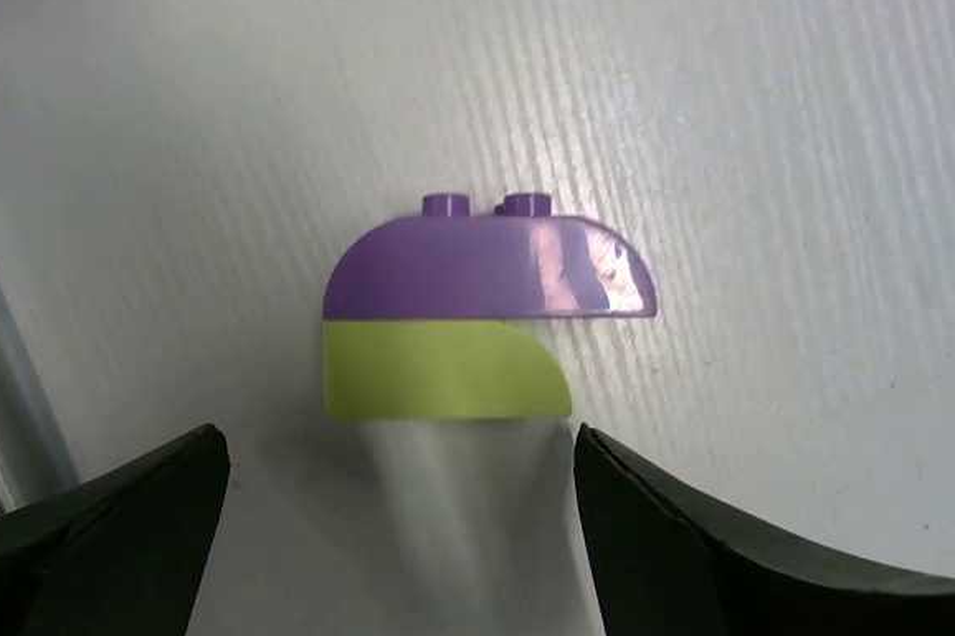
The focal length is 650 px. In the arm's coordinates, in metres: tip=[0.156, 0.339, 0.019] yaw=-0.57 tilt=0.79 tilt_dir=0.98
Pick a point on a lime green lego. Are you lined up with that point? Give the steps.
Lime green lego: pixel (390, 369)
Going straight down, the gripper lands at: (400, 436)
Error right in the picture ≈ -0.001 m
Error up in the picture ≈ 0.021 m
Picture right, in the arm's axes = (cos(yaw), sin(yaw)) = (cos(-0.57), sin(-0.57)) = (0.842, -0.540)
Picture up, in the arm's axes = (-sin(yaw), cos(yaw)) = (0.540, 0.842)
Move = error right * picture right + error up * picture up = -0.001 * (0.842, -0.540) + 0.021 * (0.540, 0.842) = (0.010, 0.018) m
Goal = tip + move = (0.156, 0.339) + (0.010, 0.018) = (0.166, 0.357) m
Distance to move = sqrt(0.010^2 + 0.018^2) = 0.021 m
Lined up (within 0.02 m)? 0.021 >= 0.02, so no
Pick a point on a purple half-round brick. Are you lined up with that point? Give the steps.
Purple half-round brick: pixel (446, 263)
Going straight down, the gripper lands at: (400, 436)
Error right in the picture ≈ 0.009 m
Error up in the picture ≈ 0.040 m
Picture right, in the arm's axes = (cos(yaw), sin(yaw)) = (cos(-0.57), sin(-0.57)) = (0.842, -0.540)
Picture up, in the arm's axes = (-sin(yaw), cos(yaw)) = (0.540, 0.842)
Move = error right * picture right + error up * picture up = 0.009 * (0.842, -0.540) + 0.040 * (0.540, 0.842) = (0.029, 0.029) m
Goal = tip + move = (0.156, 0.339) + (0.029, 0.029) = (0.185, 0.368) m
Distance to move = sqrt(0.029^2 + 0.029^2) = 0.041 m
Lined up (within 0.02 m)? 0.041 >= 0.02, so no
